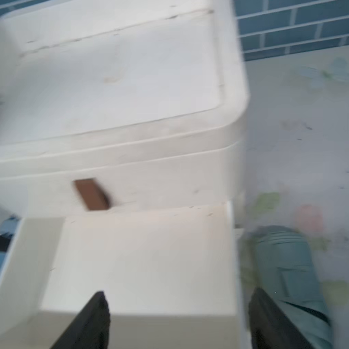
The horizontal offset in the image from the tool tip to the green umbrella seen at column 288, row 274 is 14.1 cm right.
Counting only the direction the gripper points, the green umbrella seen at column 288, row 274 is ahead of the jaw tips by 13.7 cm.
